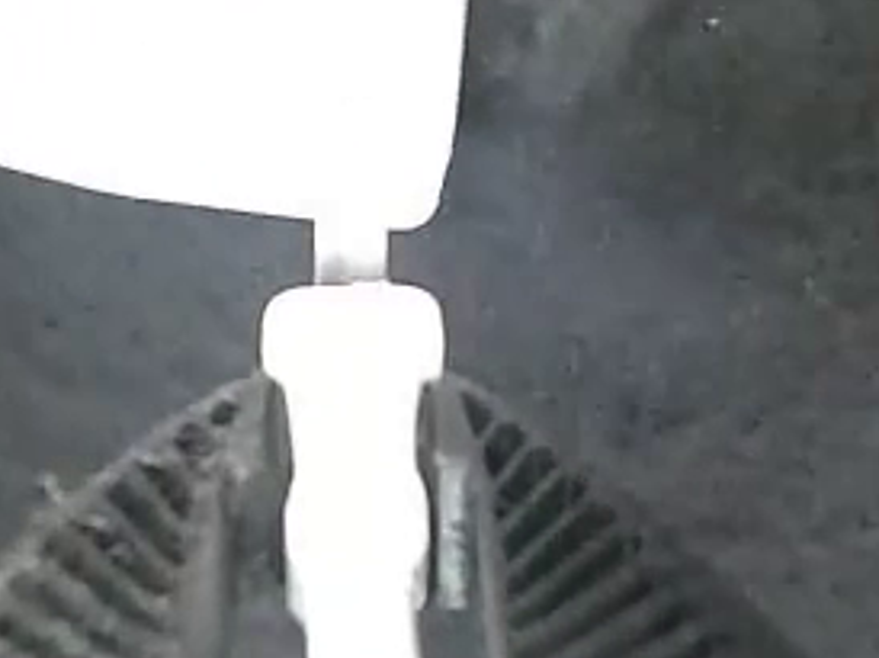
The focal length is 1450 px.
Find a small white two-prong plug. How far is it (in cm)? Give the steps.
Position in the image: (351, 521)
Opposite edges: (287, 558), (428, 558)
Span in the image = 428 - 287 = 141 px
Real span ≈ 1.2 cm
Distance from the camera = focal length × real span / span in the image = 1450 × 1.2 / 141 = 12.3 cm
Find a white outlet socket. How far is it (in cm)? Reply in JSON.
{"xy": [203, 72], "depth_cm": 14.0}
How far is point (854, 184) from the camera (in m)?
0.164
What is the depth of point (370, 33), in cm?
13.8
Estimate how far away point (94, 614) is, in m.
0.099
